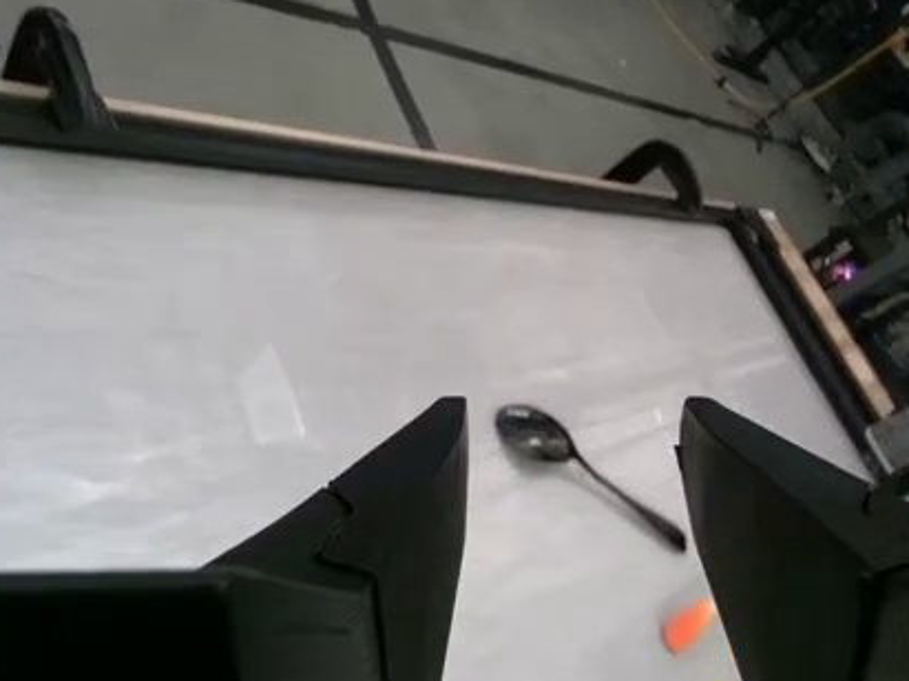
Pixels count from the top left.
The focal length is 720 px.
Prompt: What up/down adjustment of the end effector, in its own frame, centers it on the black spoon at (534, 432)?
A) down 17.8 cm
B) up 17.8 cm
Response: A

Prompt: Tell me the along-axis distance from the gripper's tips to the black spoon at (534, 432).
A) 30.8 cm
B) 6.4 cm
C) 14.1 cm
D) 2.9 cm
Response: A

